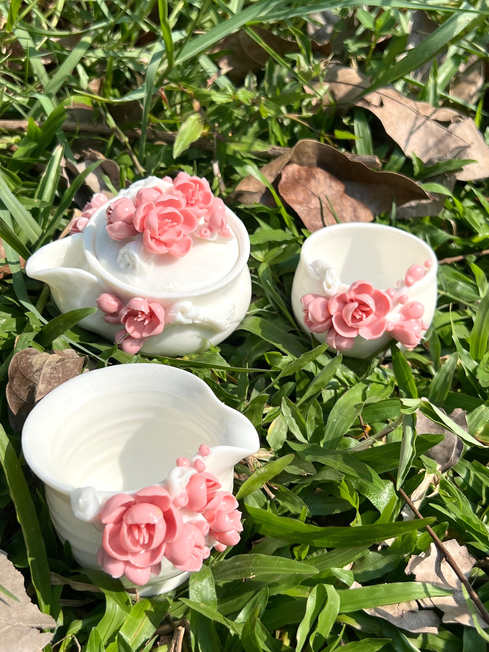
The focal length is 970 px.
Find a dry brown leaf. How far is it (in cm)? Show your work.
Position in the image: (344, 173)
Edge pixels: (244, 179), (424, 190)
Apparent span = √((424 - 244)² + (190 - 179)²) = 180 px
Physical span ≈ 9.7 cm
Depth = focal length · physical span / apparent span = 970 · 9.7 / 180 = 52.3 cm
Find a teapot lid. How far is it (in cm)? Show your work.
Position in the image: (165, 227)
Edge pixels: (83, 239), (248, 242)
Apparent span = √((248 - 83)² + (242 - 239)²) = 165 px
Physical span ≈ 7.3 cm
Depth = focal length · physical span / apparent span = 970 · 7.3 / 165 = 42.9 cm
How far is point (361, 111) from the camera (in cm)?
56.3
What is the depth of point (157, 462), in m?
0.415
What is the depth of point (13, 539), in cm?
38.3
